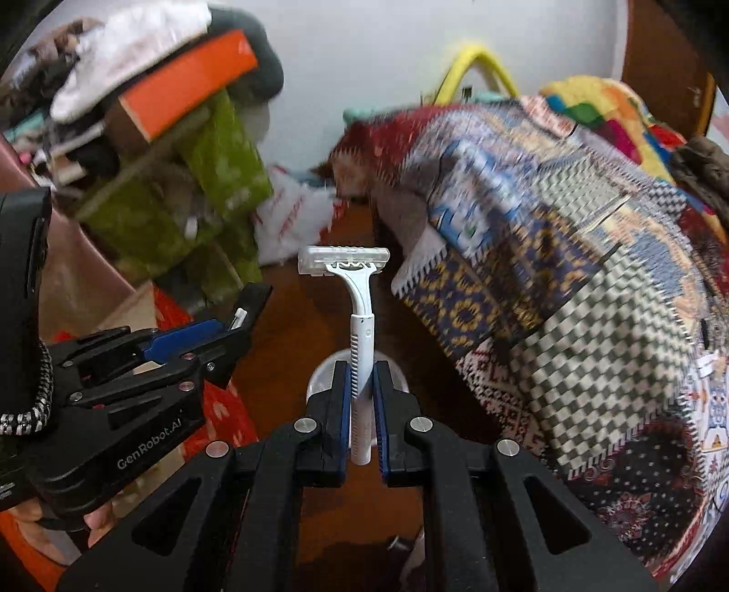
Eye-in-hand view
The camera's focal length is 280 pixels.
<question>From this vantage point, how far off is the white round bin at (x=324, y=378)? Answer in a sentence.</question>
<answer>The white round bin at (x=324, y=378) has a depth from the camera of 526mm.</answer>
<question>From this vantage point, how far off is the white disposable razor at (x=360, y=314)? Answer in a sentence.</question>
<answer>The white disposable razor at (x=360, y=314) has a depth from the camera of 117mm.</answer>
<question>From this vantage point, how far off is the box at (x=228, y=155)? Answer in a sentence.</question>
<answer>The box at (x=228, y=155) has a depth from the camera of 465mm.</answer>
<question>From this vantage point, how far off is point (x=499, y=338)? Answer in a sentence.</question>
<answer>Point (x=499, y=338) has a depth from the camera of 323mm.</answer>
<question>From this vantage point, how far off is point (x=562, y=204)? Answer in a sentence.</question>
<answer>Point (x=562, y=204) has a depth from the camera of 288mm.</answer>
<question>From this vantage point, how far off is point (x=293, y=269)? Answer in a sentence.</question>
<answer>Point (x=293, y=269) has a depth from the camera of 894mm.</answer>
